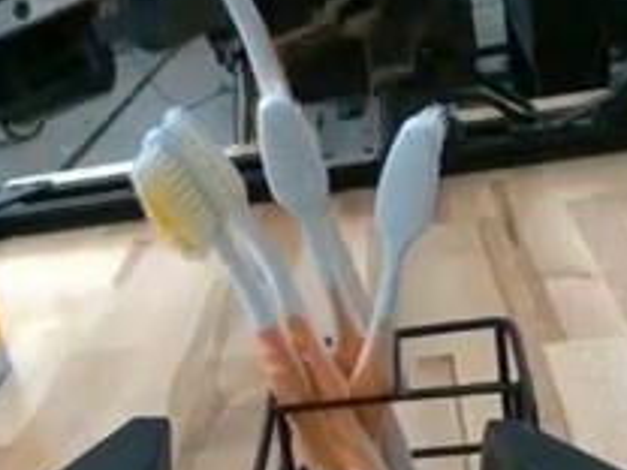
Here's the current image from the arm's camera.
Q: How far does the camera sit from pixel <64, 408> (cm)? Answer in a sentence.
A: The z-distance from the camera to pixel <64, 408> is 49.3 centimeters.
Q: What is the distance between the camera and pixel <203, 335> (cm)? Answer in a sentence.
A: Seen from the camera, pixel <203, 335> lies at a depth of 53.5 centimeters.
Q: Less than 60 centimeters from the camera: is that where pixel <125, 390> is? Yes or no?
A: Yes.
Q: How far apart are pixel <170, 363> and pixel <64, 408> in real space, point to point (cm)? Answer in a sentence.
A: The actual distance between pixel <170, 363> and pixel <64, 408> is close to 6.0 centimeters.
Q: What's the depth of pixel <173, 378> in this frame (cm)? Answer in a sentence.
A: The estimated depth of pixel <173, 378> from the camera is 50.0 centimeters.
Q: What's the z-distance of pixel <19, 462> from the camera (cm)? Answer in a sentence.
A: The camera is separated from pixel <19, 462> by 45.4 centimeters.
